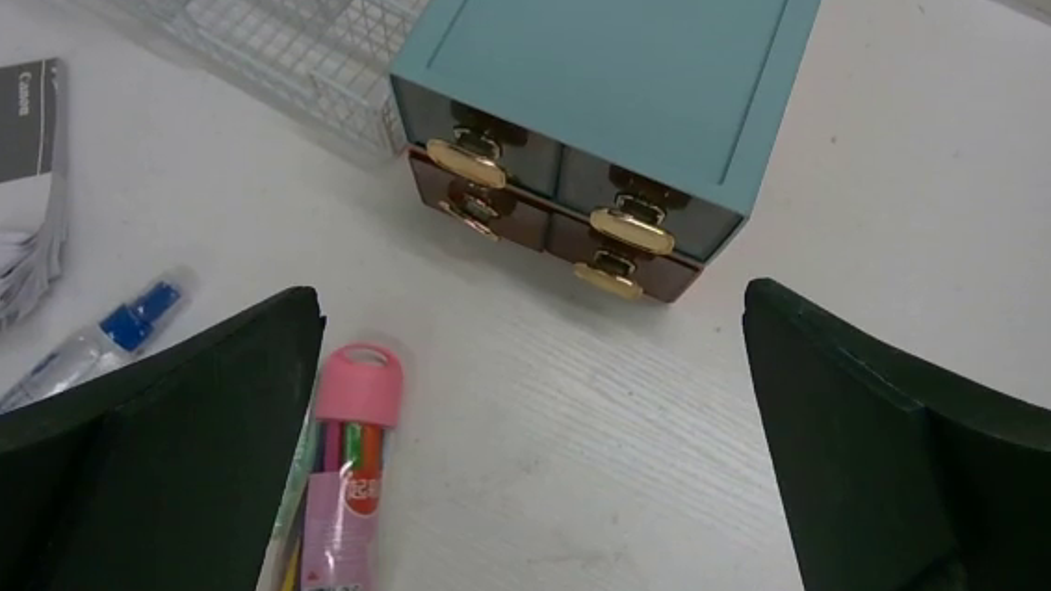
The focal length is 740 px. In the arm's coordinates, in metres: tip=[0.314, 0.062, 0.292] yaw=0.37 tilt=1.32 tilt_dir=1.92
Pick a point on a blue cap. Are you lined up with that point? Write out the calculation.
Blue cap: at (130, 324)
Where the gripper would land if lowered vertically: (510, 456)
Error right in the picture ≈ -0.202 m
Error up in the picture ≈ 0.061 m
Picture right, in the arm's axes = (cos(yaw), sin(yaw)) = (cos(0.37), sin(0.37)) = (0.932, 0.362)
Picture up, in the arm's axes = (-sin(yaw), cos(yaw)) = (-0.362, 0.932)
Move = error right · picture right + error up · picture up = -0.202 · (0.932, 0.362) + 0.061 · (-0.362, 0.932) = (-0.210, -0.016) m
Target = tip + move = (0.314, 0.062) + (-0.210, -0.016) = (0.104, 0.046) m
Length of the move = √((-0.210)² + (-0.016)²) = 0.211 m
Lined up (within 0.02 m)? 0.211 ≥ 0.02, so no
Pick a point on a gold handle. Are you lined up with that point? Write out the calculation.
Gold handle: at (452, 209)
Where the gripper would land if lowered vertically: (510, 456)
Error right in the picture ≈ -0.037 m
Error up in the picture ≈ 0.131 m
Picture right, in the arm's axes = (cos(yaw), sin(yaw)) = (cos(0.37), sin(0.37)) = (0.932, 0.362)
Picture up, in the arm's axes = (-sin(yaw), cos(yaw)) = (-0.362, 0.932)
Move = error right · picture right + error up · picture up = -0.037 · (0.932, 0.362) + 0.131 · (-0.362, 0.932) = (-0.082, 0.109) m
Target = tip + move = (0.314, 0.062) + (-0.082, 0.109) = (0.232, 0.171) m
Length of the move = √((-0.082)² + 0.109²) = 0.136 m
Lined up (within 0.02 m)? 0.136 ≥ 0.02, so no
